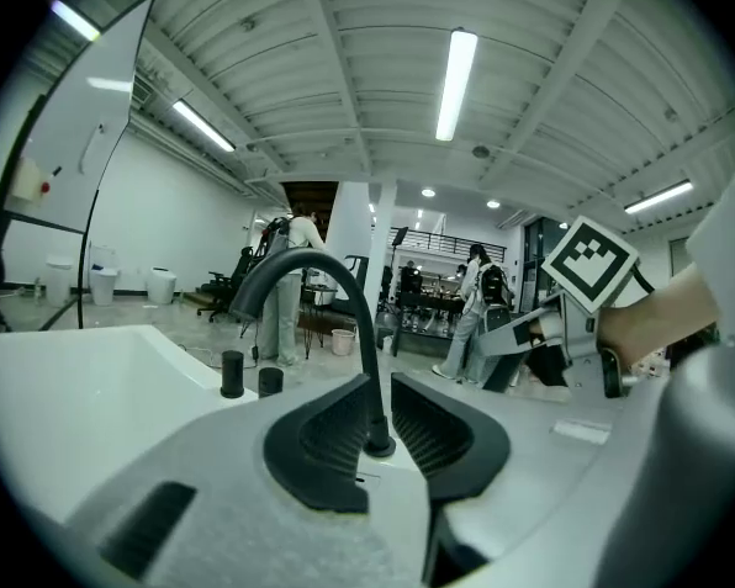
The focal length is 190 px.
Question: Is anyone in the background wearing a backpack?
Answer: Yes, someone in the background is wearing a backpack.

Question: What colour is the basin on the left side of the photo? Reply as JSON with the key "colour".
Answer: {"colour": "white"}

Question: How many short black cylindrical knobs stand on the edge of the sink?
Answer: Two knobs.

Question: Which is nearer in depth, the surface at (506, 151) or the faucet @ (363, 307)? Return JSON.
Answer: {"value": "faucet @ (363, 307)"}

